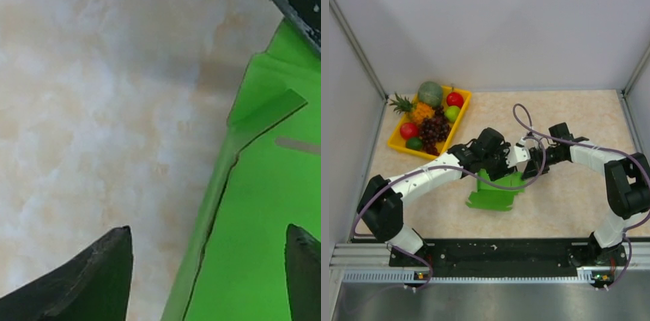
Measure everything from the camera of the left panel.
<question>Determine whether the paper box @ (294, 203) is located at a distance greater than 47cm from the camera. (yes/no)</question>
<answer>No</answer>
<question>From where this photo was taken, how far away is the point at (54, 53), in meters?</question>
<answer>0.289</answer>
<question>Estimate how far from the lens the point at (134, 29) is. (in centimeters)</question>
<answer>27.1</answer>
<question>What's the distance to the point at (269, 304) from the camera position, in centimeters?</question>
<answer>21.0</answer>
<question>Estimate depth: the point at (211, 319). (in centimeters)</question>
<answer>20.5</answer>
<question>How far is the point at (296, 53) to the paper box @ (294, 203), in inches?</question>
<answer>2.5</answer>
